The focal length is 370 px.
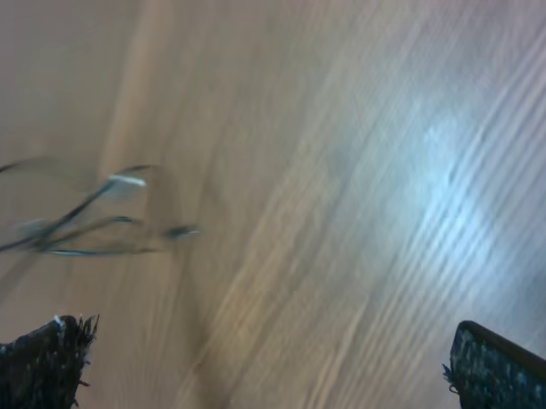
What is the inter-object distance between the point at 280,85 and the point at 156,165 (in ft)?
0.843

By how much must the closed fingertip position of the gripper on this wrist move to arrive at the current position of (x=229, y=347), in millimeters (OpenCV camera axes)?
(-63, 172, 438)

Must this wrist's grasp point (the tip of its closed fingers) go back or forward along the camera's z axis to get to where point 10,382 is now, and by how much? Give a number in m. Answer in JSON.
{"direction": "back", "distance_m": 0.029}

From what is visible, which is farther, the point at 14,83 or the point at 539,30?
the point at 14,83

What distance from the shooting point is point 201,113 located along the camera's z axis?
1.739ft

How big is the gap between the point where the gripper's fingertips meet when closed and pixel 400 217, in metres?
0.316

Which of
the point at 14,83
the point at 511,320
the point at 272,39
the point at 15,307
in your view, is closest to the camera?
the point at 511,320

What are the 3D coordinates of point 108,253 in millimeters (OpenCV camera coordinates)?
(-308, 93, 690)

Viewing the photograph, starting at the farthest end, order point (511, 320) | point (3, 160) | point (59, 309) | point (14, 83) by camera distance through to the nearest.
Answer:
point (59, 309)
point (3, 160)
point (14, 83)
point (511, 320)

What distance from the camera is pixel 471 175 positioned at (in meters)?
0.342

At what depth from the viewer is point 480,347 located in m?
0.082

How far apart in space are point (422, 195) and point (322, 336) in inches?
8.09

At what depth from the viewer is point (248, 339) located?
1.676 ft

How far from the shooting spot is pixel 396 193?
1.256ft

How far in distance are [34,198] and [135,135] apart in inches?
8.66

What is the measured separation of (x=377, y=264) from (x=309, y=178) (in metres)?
0.124

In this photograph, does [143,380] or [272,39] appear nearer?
[272,39]

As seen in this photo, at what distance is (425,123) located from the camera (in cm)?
36.1

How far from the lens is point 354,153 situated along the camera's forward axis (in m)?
0.405

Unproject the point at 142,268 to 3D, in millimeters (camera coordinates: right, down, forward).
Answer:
(-224, 110, 634)

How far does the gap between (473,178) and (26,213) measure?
2.297 ft

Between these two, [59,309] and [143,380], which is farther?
[59,309]

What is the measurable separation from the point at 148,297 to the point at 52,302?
335mm

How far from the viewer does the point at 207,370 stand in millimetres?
561

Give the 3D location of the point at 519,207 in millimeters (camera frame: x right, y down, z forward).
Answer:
(217, 2, 322)

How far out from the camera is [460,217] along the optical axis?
35.0 cm

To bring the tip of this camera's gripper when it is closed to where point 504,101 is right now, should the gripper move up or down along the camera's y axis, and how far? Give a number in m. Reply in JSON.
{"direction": "up", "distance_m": 0.126}
